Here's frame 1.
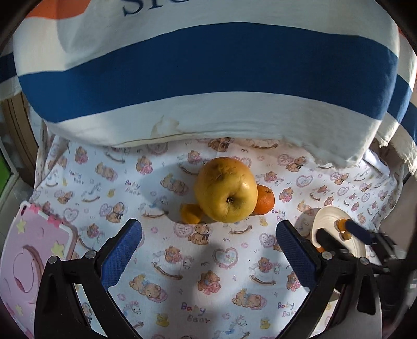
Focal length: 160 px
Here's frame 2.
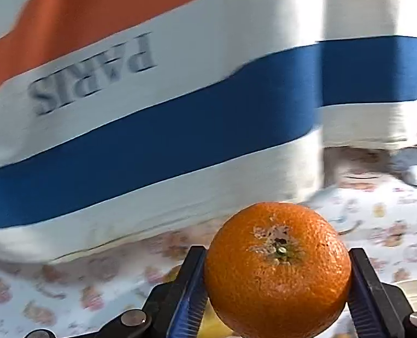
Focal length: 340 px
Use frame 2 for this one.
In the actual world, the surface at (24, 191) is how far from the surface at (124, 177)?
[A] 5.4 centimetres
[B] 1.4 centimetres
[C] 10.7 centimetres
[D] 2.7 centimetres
C
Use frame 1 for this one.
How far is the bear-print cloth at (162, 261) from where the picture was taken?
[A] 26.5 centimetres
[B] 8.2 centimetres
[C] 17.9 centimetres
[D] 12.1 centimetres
C
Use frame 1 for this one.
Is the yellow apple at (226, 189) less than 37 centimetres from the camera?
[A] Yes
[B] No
A
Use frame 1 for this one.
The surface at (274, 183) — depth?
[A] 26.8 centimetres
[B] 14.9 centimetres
A
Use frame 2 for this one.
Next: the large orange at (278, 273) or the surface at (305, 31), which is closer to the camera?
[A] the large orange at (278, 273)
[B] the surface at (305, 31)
A
